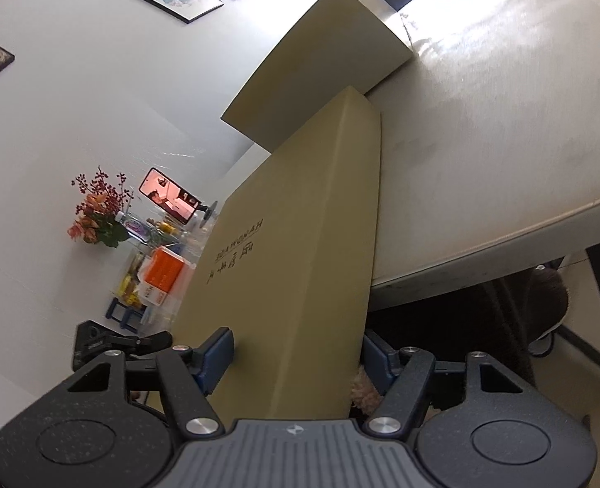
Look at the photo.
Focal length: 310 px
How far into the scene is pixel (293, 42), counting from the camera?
30.1 centimetres

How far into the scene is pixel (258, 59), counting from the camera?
173.9 centimetres

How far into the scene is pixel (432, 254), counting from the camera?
14.5 centimetres

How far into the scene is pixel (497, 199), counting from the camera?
12.6 centimetres

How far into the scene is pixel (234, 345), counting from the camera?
13.9 centimetres

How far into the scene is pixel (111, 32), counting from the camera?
113.0 centimetres

